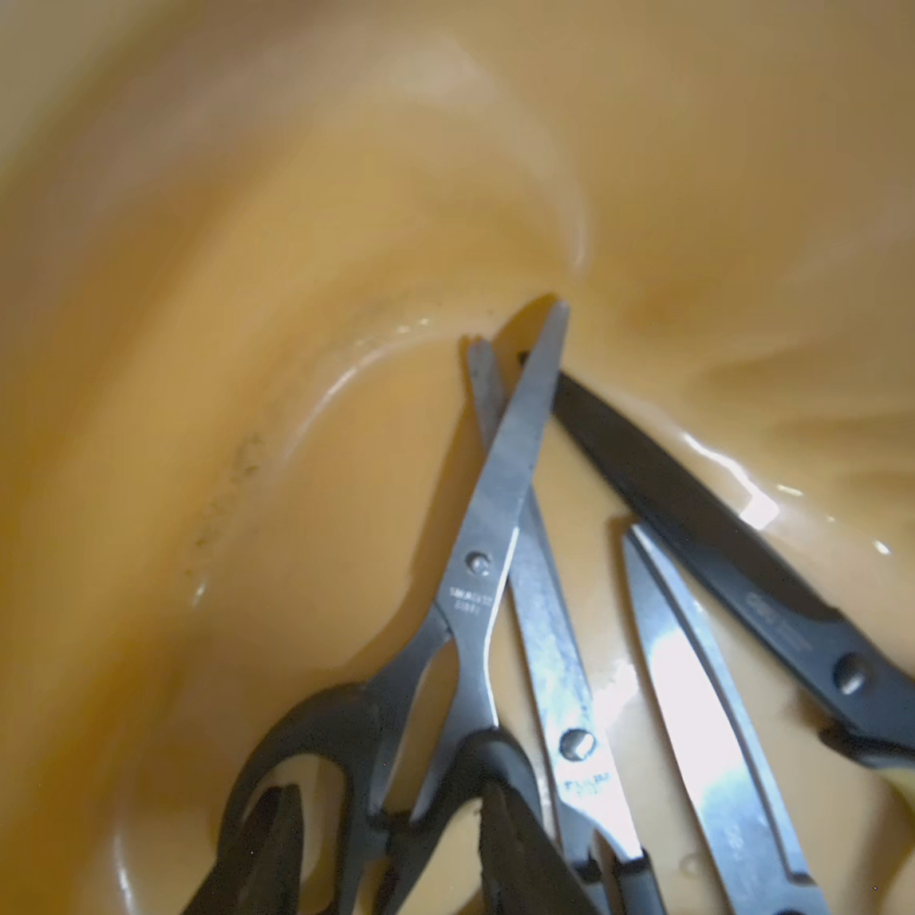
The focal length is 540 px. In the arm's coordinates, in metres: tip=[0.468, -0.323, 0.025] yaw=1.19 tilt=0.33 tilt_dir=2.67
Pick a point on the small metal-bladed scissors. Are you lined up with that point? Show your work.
Small metal-bladed scissors: at (583, 769)
Going straight down, the gripper lands at: (402, 776)
Offset right in the picture ≈ 0.034 m
Offset up in the picture ≈ 0.001 m
Picture right, in the arm's axes = (cos(yaw), sin(yaw)) = (cos(1.19), sin(1.19)) = (0.372, 0.928)
Picture up, in the arm's axes = (-sin(yaw), cos(yaw)) = (-0.928, 0.372)
Move = offset right × picture right + offset up × picture up = 0.034 × (0.372, 0.928) + 0.001 × (-0.928, 0.372) = (0.012, 0.032) m
Goal = tip + move = (0.468, -0.323) + (0.012, 0.032) = (0.480, -0.291) m
Distance to move = √(0.012² + 0.032²) = 0.034 m
Lined up (within 0.02 m)? 0.034 ≥ 0.02, so no
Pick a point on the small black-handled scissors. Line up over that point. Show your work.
Small black-handled scissors: at (344, 726)
Going straight down, the gripper lands at: (402, 776)
Offset right in the picture ≈ -0.011 m
Offset up in the picture ≈ 0.009 m
Picture right, in the arm's axes = (cos(yaw), sin(yaw)) = (cos(1.19), sin(1.19)) = (0.372, 0.928)
Picture up, in the arm's axes = (-sin(yaw), cos(yaw)) = (-0.928, 0.372)
Move = offset right × picture right + offset up × picture up = -0.011 × (0.372, 0.928) + 0.009 × (-0.928, 0.372) = (-0.012, -0.007) m
Goal = tip + move = (0.468, -0.323) + (-0.012, -0.007) = (0.456, -0.330) m
Distance to move = √((-0.012)² + (-0.007)²) = 0.014 m
Lined up before moving (within 0.02 m)? 0.014 < 0.02, so yes
